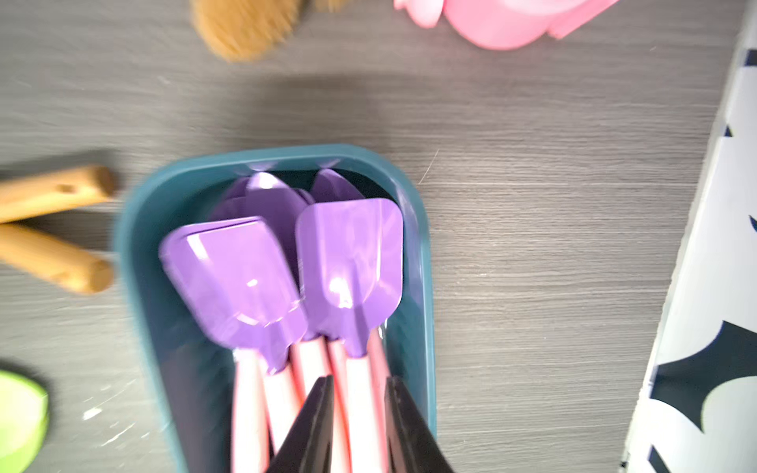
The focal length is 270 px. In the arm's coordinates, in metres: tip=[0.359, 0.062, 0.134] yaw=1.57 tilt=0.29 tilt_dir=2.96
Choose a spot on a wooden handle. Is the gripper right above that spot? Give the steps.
Wooden handle: pixel (67, 189)
Going straight down, the gripper lands at: (360, 296)
Error right in the picture: about -0.187 m
Error up in the picture: about 0.064 m
Picture right, in the arm's axes = (cos(yaw), sin(yaw)) = (cos(1.57), sin(1.57)) = (0.001, 1.000)
Picture up, in the arm's axes = (-sin(yaw), cos(yaw)) = (-1.000, 0.001)
Move = error right * picture right + error up * picture up = -0.187 * (0.001, 1.000) + 0.064 * (-1.000, 0.001) = (-0.064, -0.187) m
Goal = tip + move = (0.359, 0.062) + (-0.064, -0.187) = (0.295, -0.125) m
Distance to move = sqrt((-0.064)^2 + (-0.187)^2) = 0.198 m
Lined up (within 0.02 m)? 0.198 >= 0.02, so no
